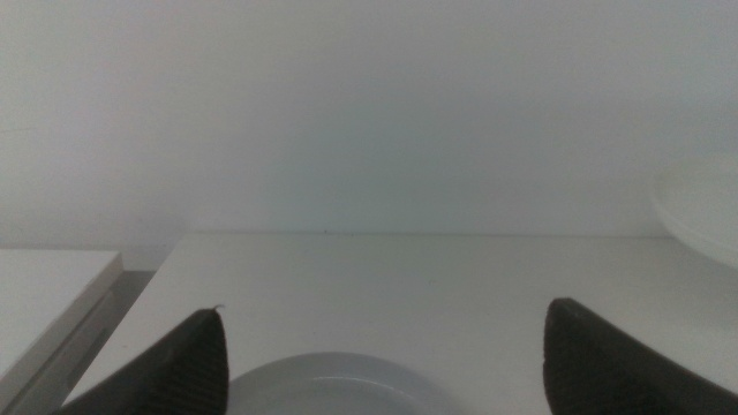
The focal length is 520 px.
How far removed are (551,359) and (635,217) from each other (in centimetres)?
61.0

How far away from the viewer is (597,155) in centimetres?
61.7

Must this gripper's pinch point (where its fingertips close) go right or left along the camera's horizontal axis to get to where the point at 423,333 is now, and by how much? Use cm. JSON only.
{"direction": "right", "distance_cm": 4.5}

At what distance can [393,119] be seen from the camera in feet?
1.971

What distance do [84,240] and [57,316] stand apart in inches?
8.25

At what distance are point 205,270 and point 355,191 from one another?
0.642 ft

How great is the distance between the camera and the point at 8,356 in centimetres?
42.5

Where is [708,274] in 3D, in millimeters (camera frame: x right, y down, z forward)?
(373, 74, 575)

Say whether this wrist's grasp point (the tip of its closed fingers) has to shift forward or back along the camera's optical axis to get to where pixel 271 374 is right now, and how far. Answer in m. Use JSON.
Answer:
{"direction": "forward", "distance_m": 0.284}

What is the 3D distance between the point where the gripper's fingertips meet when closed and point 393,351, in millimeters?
335

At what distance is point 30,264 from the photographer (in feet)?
1.869

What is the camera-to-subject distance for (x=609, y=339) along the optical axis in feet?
0.313

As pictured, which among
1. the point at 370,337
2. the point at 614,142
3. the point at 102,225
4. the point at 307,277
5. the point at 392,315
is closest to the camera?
the point at 370,337

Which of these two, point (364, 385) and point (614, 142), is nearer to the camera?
point (364, 385)

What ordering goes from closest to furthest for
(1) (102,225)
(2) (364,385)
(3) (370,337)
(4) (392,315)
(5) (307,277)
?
(2) (364,385)
(3) (370,337)
(4) (392,315)
(5) (307,277)
(1) (102,225)

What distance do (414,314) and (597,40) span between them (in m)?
0.354

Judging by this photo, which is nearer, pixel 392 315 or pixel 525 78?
pixel 392 315

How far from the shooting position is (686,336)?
0.465 meters

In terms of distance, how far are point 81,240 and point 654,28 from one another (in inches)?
28.25

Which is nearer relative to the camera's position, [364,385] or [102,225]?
[364,385]

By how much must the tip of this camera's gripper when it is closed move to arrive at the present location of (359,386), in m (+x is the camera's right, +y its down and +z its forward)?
(-0.011, 0.105, 0.279)

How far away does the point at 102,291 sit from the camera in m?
0.555

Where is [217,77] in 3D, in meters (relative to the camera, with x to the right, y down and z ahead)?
(-0.168, -0.145, 0.583)

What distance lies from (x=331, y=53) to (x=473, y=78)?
6.27 inches

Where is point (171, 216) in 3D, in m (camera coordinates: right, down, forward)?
(-0.246, 0.010, 0.653)

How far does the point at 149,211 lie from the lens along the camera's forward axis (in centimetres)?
65.1

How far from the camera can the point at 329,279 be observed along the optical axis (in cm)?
55.3
